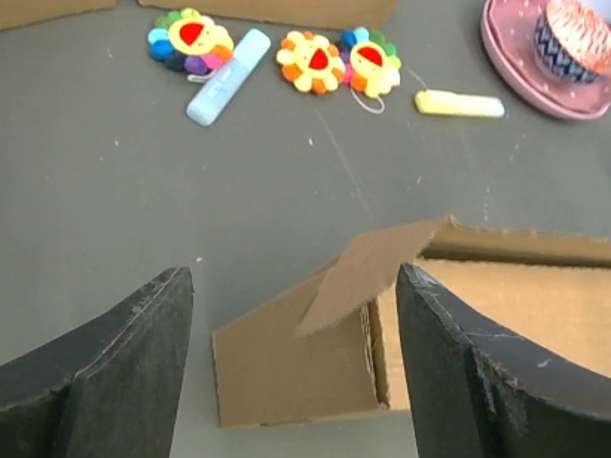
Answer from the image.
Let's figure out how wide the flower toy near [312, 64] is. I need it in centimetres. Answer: 6.5
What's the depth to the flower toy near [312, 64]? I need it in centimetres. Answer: 53.4
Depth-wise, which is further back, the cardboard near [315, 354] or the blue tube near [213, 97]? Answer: blue tube
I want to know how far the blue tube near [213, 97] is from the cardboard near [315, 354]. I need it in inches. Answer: 10.7
